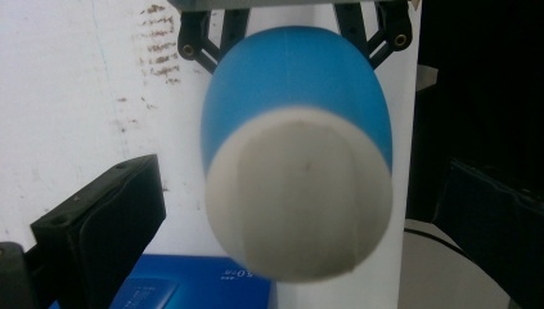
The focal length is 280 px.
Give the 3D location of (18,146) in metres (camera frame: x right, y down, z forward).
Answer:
(-0.285, -0.009, 0.311)

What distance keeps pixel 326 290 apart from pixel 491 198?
0.292 m

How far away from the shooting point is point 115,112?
0.290 meters

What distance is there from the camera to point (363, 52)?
12.7 cm

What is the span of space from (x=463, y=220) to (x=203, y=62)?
12.4 centimetres

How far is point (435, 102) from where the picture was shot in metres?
0.411

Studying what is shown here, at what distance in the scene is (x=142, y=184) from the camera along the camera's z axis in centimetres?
8.1

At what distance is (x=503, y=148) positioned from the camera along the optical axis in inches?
13.89

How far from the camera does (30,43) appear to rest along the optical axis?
0.279 m

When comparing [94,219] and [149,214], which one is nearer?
[94,219]

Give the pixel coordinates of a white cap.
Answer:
[301, 198]

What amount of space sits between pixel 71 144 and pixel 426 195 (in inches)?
18.30

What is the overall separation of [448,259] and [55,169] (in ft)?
4.156

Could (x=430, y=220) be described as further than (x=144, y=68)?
Yes

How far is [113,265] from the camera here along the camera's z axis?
0.068 m

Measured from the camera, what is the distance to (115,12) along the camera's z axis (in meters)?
0.264

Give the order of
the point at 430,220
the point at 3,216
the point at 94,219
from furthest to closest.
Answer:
the point at 430,220
the point at 3,216
the point at 94,219

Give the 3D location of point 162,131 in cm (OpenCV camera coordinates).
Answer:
(-11.4, -2.3, 29.1)
